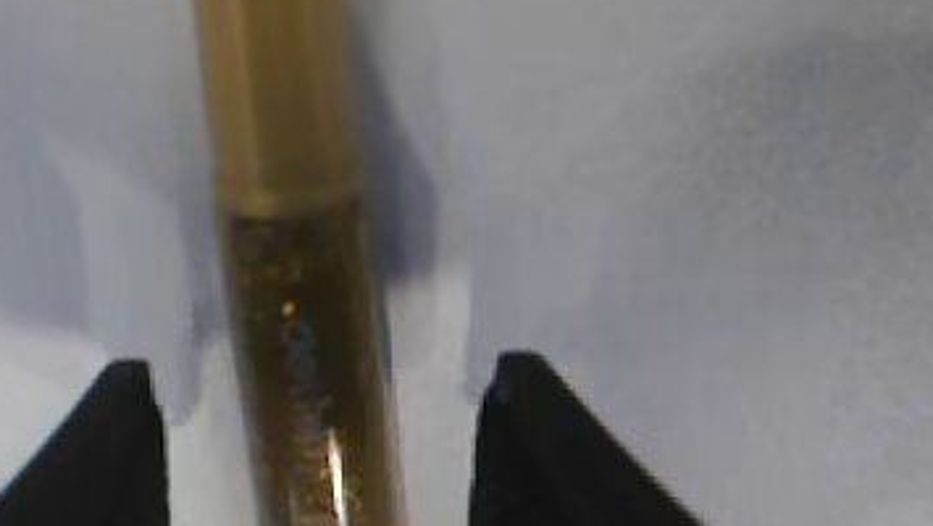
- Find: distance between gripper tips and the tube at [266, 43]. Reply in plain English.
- The gap is 3.4cm.
